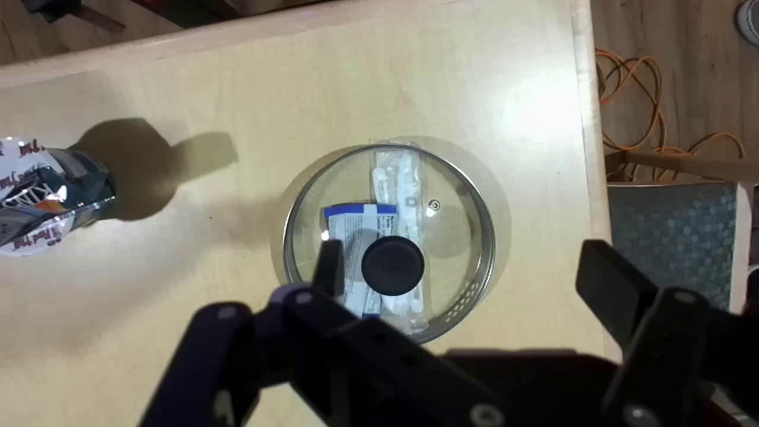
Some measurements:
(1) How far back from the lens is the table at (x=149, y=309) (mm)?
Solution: about 458 mm
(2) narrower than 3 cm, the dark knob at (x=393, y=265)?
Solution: no
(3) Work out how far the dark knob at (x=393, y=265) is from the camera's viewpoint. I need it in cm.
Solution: about 37.0 cm
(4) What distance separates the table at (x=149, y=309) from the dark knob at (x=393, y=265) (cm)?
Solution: about 27.5 cm
